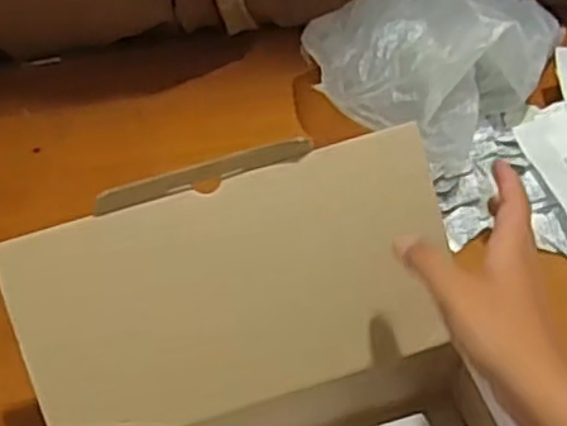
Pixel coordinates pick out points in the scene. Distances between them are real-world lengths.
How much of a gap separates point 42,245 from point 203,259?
0.099 meters

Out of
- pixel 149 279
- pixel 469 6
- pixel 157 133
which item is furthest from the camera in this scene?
pixel 157 133

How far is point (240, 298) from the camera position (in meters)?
0.499

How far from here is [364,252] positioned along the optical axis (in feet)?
1.661

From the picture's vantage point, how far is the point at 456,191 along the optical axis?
2.271 ft

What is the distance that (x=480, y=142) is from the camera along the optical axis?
2.345ft

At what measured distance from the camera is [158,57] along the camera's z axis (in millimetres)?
817

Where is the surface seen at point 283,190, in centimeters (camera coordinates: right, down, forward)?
(-0.1, -1.4, 49.7)

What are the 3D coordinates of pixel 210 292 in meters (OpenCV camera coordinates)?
(-0.047, 0.050, 0.494)

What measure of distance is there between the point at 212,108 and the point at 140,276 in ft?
1.095

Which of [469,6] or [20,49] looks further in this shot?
[20,49]

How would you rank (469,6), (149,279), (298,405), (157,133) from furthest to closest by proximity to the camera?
(157,133)
(469,6)
(298,405)
(149,279)

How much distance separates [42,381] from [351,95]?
333 millimetres

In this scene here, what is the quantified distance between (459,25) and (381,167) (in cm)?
19.6

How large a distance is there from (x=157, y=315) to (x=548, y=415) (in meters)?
0.232

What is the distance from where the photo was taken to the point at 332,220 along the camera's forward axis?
0.503 meters

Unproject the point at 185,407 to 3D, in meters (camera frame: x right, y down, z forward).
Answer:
(-0.062, 0.123, 0.490)

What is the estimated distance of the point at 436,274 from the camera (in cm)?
42.5

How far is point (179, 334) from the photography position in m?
0.491

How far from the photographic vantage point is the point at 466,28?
25.06 inches

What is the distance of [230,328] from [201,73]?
37.8 centimetres

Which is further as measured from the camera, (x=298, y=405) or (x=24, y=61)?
(x=24, y=61)
